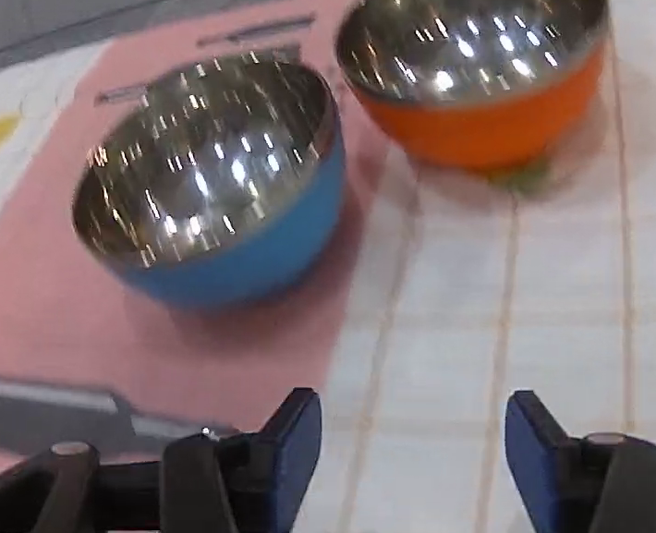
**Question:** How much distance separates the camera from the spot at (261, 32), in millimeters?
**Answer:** The spot at (261, 32) sits about 494 millimeters away.

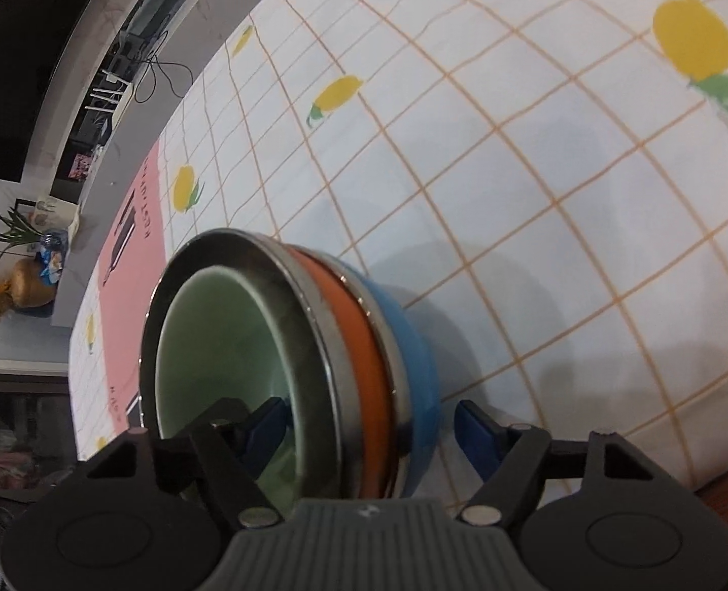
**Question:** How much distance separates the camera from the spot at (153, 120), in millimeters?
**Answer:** The spot at (153, 120) sits about 1285 millimeters away.

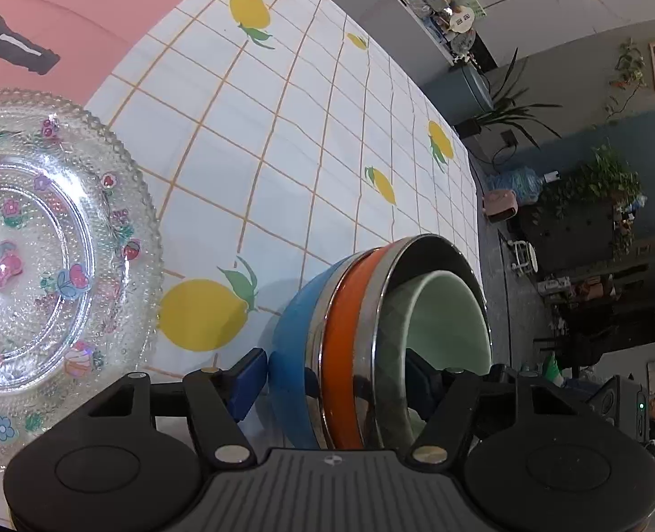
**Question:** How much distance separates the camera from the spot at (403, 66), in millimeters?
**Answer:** The spot at (403, 66) sits about 1395 millimeters away.

